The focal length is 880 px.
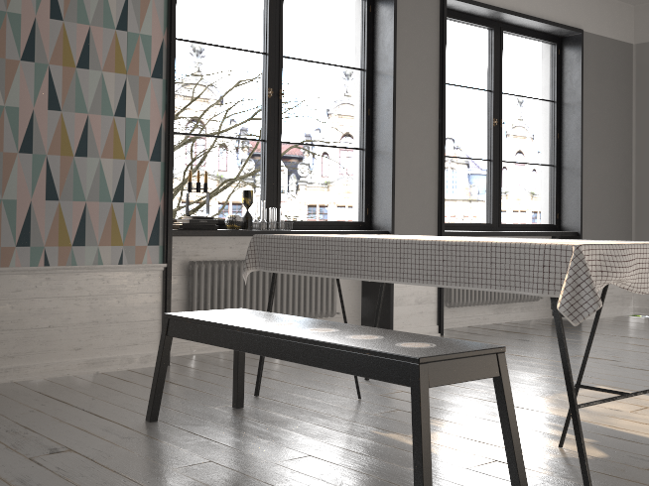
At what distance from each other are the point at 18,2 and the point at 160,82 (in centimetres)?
89

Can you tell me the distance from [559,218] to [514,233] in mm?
911

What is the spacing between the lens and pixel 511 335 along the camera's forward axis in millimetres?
6679

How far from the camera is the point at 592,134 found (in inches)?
311

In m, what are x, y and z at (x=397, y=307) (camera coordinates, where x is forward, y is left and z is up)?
(6.41, -0.53, -0.47)

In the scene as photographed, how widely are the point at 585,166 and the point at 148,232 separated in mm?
4363

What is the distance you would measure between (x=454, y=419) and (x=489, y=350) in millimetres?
1164

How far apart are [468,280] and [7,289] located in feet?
8.70

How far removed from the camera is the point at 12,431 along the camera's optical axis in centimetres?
360

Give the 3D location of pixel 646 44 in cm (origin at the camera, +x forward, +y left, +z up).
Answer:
(818, -309, 191)

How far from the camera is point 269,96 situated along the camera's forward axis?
19.4ft

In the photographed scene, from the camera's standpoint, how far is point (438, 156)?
21.8 ft

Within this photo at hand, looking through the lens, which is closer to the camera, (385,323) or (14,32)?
(14,32)

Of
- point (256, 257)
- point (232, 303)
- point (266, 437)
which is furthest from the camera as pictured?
point (232, 303)

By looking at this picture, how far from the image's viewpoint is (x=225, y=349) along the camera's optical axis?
583 centimetres

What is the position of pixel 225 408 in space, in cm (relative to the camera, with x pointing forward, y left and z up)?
(406, 44, -75)

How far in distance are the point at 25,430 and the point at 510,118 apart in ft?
174

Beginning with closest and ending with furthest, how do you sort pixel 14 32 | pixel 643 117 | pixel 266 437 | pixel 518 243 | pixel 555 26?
pixel 518 243 < pixel 266 437 < pixel 14 32 < pixel 555 26 < pixel 643 117

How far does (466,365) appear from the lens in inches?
105

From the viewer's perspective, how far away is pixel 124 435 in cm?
353

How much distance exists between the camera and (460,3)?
266 inches

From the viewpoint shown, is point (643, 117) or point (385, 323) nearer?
point (385, 323)

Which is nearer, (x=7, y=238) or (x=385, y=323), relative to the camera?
(x=7, y=238)
